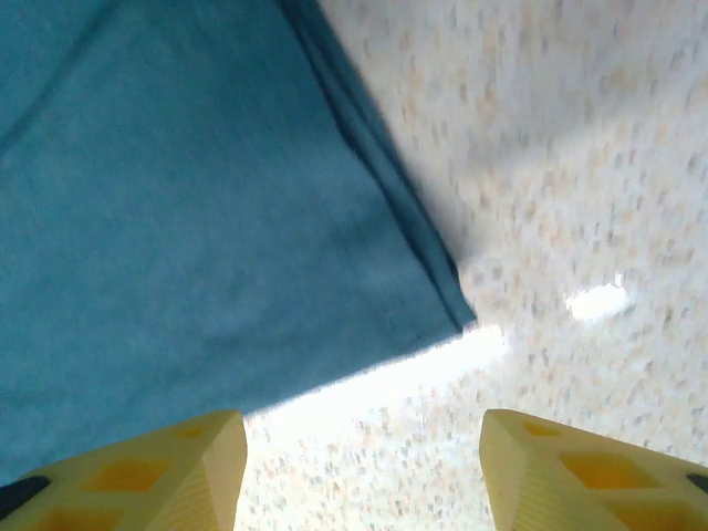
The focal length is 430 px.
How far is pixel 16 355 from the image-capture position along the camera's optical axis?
0.186 metres

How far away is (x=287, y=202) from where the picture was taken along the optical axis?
0.140 m

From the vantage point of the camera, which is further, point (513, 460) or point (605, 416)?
point (605, 416)

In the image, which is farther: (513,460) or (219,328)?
(219,328)

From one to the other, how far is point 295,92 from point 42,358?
15.9 centimetres

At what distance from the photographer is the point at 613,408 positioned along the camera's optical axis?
0.156 meters

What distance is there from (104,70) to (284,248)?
77 mm

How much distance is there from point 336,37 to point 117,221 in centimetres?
9.8

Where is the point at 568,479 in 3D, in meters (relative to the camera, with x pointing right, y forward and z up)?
(0.031, 0.062, -0.030)

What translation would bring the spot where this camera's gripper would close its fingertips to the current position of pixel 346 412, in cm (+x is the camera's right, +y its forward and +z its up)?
(-0.5, 8.1, -2.3)

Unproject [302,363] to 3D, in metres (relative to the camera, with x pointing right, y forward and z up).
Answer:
(-0.020, 0.166, -0.036)

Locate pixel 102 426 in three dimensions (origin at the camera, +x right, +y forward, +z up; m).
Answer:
(-0.115, 0.195, -0.071)

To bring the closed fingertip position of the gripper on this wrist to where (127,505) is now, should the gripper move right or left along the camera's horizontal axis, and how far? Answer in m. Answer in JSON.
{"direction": "left", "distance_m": 0.032}

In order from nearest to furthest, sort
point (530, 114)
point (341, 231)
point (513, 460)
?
point (513, 460) < point (530, 114) < point (341, 231)

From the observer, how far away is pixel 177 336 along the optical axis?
16.9 cm

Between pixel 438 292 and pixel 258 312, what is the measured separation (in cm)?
6.6

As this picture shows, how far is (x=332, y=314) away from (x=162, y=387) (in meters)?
0.084

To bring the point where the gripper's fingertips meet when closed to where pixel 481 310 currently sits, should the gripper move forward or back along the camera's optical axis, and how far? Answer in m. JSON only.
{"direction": "forward", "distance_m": 0.054}

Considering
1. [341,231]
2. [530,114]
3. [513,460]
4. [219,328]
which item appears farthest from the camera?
[219,328]

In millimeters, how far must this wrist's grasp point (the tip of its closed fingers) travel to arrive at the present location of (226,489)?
29

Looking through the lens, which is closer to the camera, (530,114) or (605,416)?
(530,114)

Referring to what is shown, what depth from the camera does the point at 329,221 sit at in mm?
140

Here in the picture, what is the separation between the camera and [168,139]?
137 mm

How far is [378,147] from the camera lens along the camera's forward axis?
0.127m

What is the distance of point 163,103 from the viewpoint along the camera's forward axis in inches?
5.22

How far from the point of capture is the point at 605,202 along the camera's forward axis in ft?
0.417

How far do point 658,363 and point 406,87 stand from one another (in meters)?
0.125
